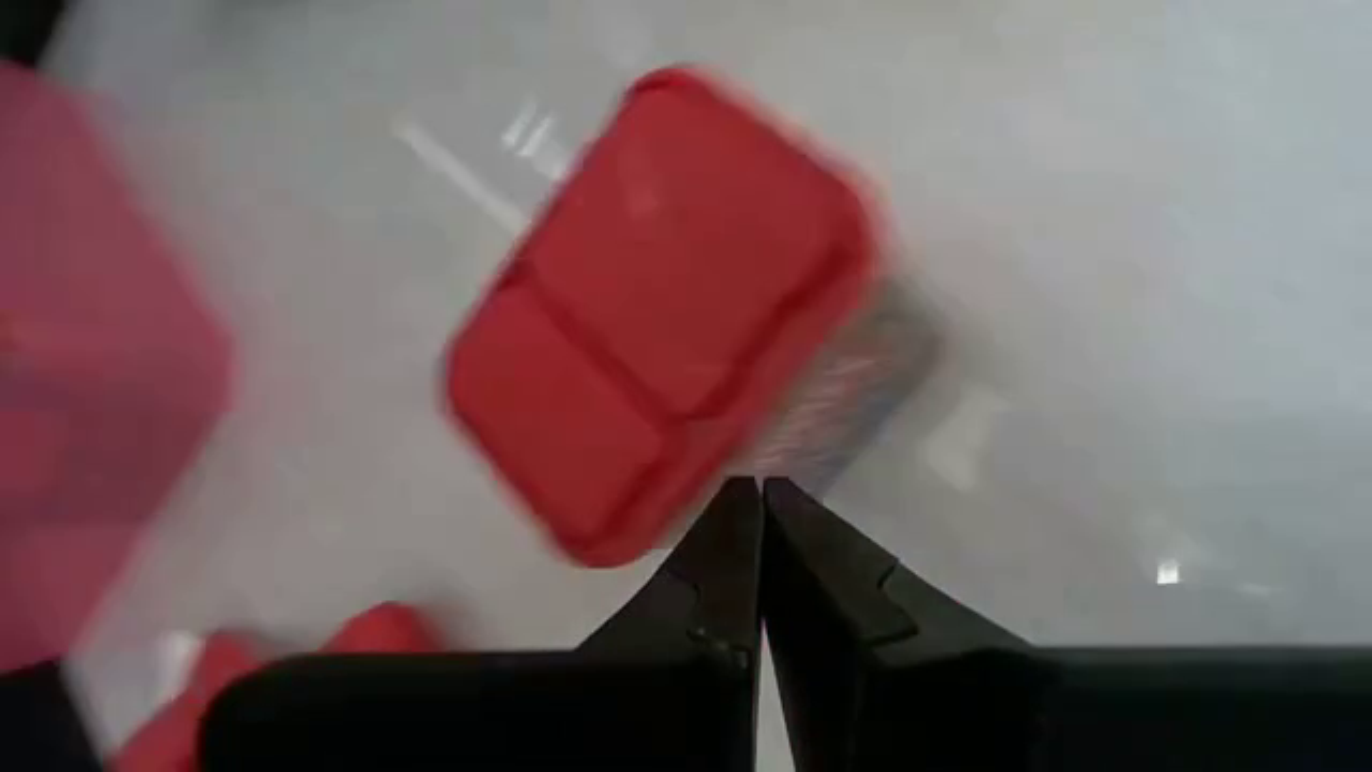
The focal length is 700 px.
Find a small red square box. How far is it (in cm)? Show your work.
Location: (682, 279)
Opposite edges: (519, 490), (788, 140)
Size in the image = sqrt((788 - 519)^2 + (490 - 140)^2) = 441 px
True size: about 5.9 cm
Depth = focal length * true size / size in the image = 700 * 5.9 / 441 = 9.4 cm
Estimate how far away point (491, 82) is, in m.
0.224
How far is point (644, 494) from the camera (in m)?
0.089
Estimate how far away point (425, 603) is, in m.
0.213
